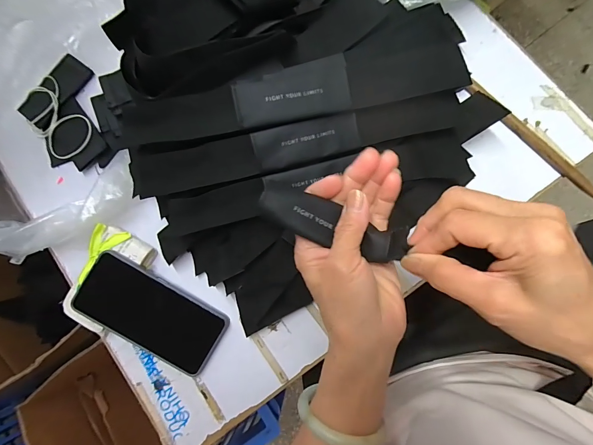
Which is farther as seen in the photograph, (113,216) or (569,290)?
(113,216)

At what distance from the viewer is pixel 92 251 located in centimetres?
36.8

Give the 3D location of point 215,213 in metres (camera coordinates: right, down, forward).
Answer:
(-0.080, -0.009, 0.306)

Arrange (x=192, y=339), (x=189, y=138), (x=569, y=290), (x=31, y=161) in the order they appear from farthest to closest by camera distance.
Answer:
1. (x=31, y=161)
2. (x=192, y=339)
3. (x=189, y=138)
4. (x=569, y=290)

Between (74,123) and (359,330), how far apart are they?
43.8 centimetres

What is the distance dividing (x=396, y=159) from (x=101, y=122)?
1.258 feet

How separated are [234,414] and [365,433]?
0.19 m

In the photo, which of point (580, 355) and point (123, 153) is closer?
point (580, 355)

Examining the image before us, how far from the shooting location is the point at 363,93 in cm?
29.3

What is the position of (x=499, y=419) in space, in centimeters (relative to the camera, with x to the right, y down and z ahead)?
(16.5, 16.0, 25.3)

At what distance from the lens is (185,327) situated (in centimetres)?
35.3

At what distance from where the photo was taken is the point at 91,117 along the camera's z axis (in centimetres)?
41.1

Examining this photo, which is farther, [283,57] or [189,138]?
[283,57]

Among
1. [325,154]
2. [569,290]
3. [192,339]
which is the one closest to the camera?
[569,290]

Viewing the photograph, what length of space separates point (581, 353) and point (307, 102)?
25.3cm

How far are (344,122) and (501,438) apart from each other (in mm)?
285

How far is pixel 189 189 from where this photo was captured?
29.2 cm

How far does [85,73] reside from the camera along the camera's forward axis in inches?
16.61

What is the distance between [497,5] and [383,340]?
4.401 ft

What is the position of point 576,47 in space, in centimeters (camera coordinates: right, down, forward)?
(96.2, -60.3, 106.9)

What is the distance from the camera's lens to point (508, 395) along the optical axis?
302 mm

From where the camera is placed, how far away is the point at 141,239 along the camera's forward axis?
37.6cm

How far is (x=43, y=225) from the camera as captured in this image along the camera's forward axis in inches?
14.61
